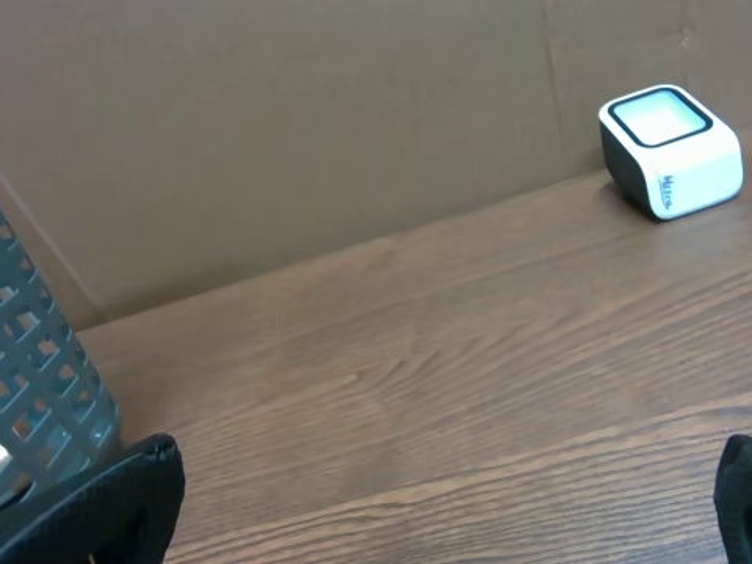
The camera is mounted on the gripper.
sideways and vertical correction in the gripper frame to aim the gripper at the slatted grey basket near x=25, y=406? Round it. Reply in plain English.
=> Go 24cm to the left and 12cm down.
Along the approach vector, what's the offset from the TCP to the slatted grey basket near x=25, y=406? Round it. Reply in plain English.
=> Roughly 16cm.
